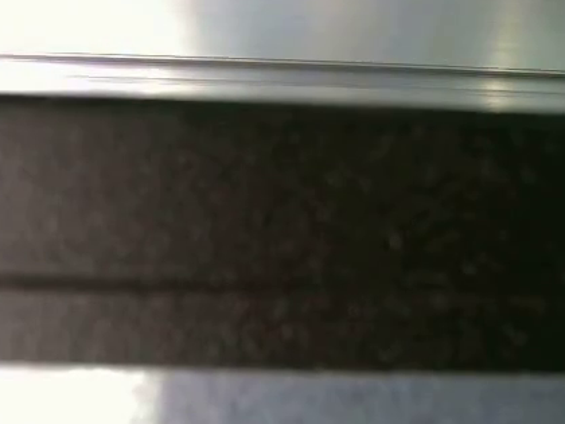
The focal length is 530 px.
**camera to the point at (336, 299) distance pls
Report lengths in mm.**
approx. 166 mm

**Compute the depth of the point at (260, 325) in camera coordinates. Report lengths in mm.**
approx. 166 mm

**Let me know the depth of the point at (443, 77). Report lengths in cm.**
approx. 20.6 cm

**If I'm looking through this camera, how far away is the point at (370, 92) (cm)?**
approx. 20.6 cm

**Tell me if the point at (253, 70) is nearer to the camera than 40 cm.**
yes

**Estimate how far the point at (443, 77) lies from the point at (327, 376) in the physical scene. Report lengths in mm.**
approx. 122 mm

